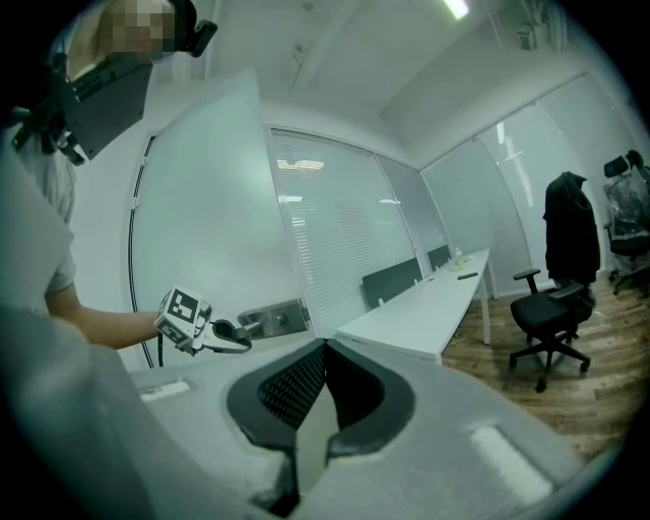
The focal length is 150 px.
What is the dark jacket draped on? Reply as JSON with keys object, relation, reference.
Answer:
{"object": "dark jacket", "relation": "on", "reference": "office chair"}
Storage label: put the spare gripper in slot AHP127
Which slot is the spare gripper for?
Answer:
The spare gripper goes in slot AHP127.
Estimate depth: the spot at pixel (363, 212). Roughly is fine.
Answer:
124 centimetres
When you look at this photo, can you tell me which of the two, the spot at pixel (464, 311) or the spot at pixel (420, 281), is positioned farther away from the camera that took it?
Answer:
the spot at pixel (420, 281)
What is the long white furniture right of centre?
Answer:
a white desk
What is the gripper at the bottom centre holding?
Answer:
nothing
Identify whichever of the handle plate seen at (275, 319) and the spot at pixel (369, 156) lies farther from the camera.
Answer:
the spot at pixel (369, 156)
